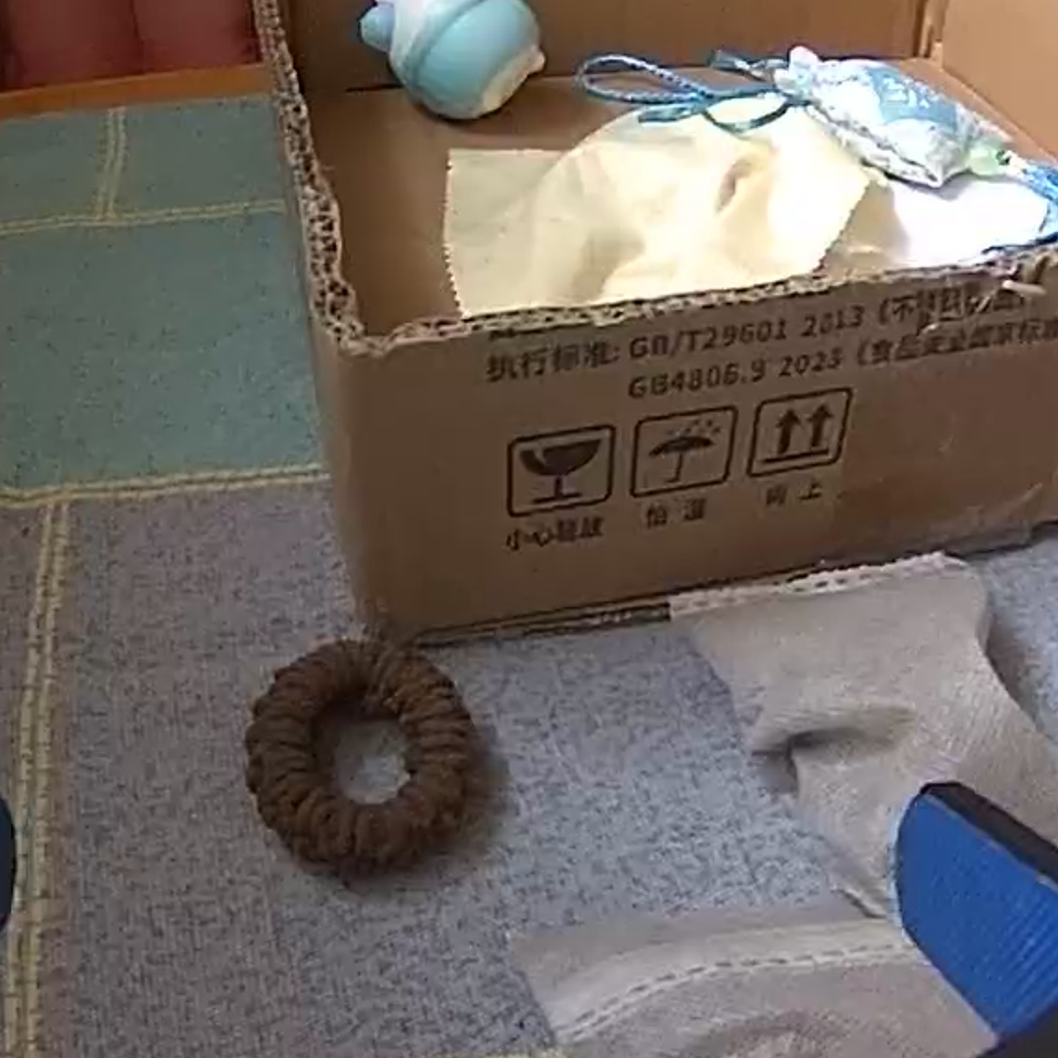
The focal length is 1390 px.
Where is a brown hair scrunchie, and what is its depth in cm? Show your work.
Position in the image: (333, 832)
Opposite edges: (254, 802), (467, 713)
Apparent span = √((467 - 254)² + (802 - 713)²) = 231 px
Real span ≈ 4.2 cm
Distance = focal length · real span / apparent span = 1390 · 4.2 / 231 = 25.3 cm
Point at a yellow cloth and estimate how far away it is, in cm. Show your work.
Position in the image: (682, 205)
Opposite edges: (445, 226), (873, 182)
Apparent span = √((873 - 445)² + (226 - 182)²) = 430 px
Real span ≈ 11.5 cm
Distance = focal length · real span / apparent span = 1390 · 11.5 / 430 = 37.2 cm
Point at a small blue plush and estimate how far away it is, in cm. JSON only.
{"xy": [455, 28], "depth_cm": 40.6}
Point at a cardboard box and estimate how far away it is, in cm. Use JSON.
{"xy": [539, 464], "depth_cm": 25.4}
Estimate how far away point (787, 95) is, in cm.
40.8
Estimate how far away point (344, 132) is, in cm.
43.0
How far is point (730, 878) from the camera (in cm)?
24.0
